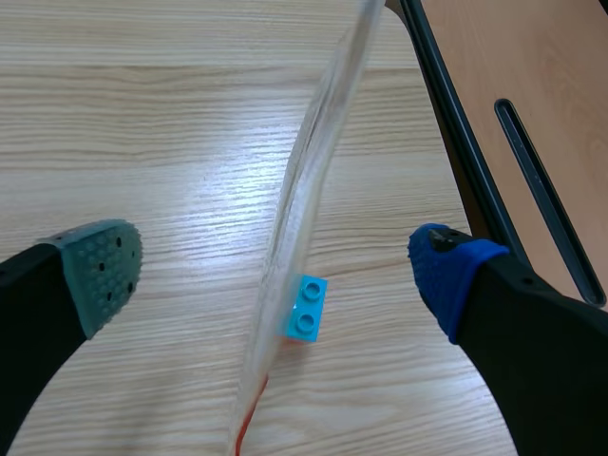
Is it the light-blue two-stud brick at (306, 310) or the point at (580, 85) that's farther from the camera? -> the point at (580, 85)
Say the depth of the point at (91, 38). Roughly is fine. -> about 259 millimetres
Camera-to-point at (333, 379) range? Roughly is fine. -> about 220 millimetres
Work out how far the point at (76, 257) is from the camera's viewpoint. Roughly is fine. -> about 92 millimetres
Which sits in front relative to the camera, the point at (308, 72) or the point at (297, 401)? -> the point at (297, 401)
